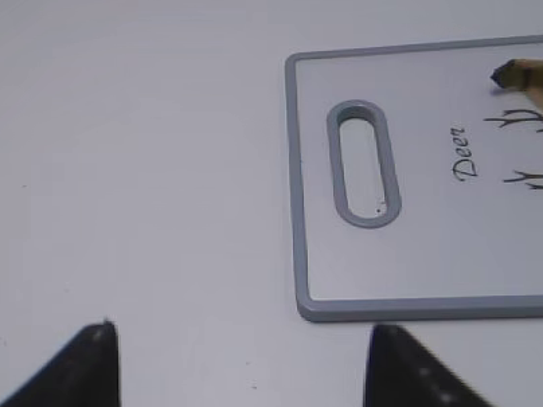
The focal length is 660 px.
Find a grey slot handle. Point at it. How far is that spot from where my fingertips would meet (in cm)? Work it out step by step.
Where the fingertips would meet: at (240, 374), depth ≈ 12.0 cm
Grey slot handle: at (346, 110), depth ≈ 46.6 cm
Ahead = object depth − fingertip depth = 46.6 − 12.0 = 34.6 cm
Right of the fingertips ≈ 8.1 cm
Down from the fingertips ≈ -9.3 cm
Total distance = √(ahead² + right² + down²) = √(34.6² + 8.1² + (-9.3)²) = 36.7 cm
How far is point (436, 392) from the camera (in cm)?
9.2
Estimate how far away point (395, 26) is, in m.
0.525
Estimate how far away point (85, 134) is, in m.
0.489
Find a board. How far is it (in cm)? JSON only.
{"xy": [497, 218], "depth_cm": 39.4}
